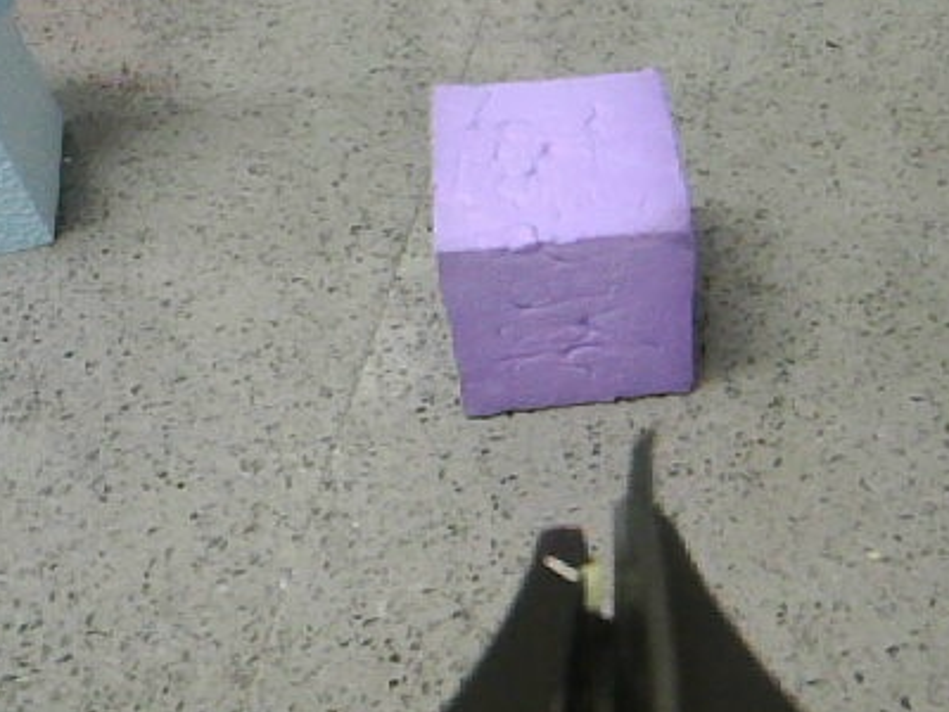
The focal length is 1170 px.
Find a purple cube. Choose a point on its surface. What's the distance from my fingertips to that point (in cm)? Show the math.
Where the fingertips would meet: pixel (617, 613), depth ≈ 11.7 cm
Purple cube: pixel (561, 202), depth ≈ 26.3 cm
Forward = object depth - fingertip depth = 26.3 - 11.7 = 14.6 cm
Right of the fingertips ≈ -0.9 cm
Down from the fingertips ≈ -5.2 cm
Total distance = sqrt(forward^2 + right^2 + down^2) = sqrt(14.6^2 + (-0.9)^2 + (-5.2)^2) = 15.5 cm
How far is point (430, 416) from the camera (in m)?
0.298
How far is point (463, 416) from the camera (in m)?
0.297
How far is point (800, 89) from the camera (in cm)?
38.2
